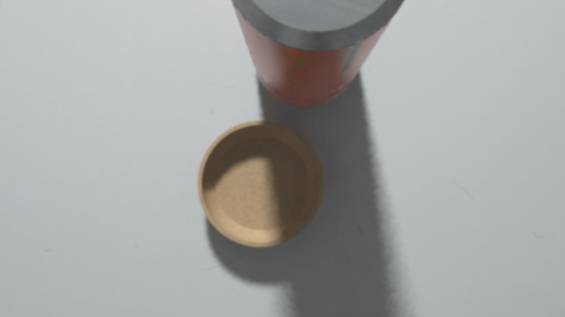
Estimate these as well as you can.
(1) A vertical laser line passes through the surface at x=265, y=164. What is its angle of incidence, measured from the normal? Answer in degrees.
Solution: 0
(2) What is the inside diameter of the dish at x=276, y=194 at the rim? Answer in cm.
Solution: 5.8
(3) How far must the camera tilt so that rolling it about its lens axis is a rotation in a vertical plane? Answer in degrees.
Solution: 88
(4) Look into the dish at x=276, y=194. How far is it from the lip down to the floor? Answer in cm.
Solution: 1.2
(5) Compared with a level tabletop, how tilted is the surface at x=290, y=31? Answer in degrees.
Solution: 44
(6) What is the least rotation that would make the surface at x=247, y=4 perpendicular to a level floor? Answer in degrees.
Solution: 45
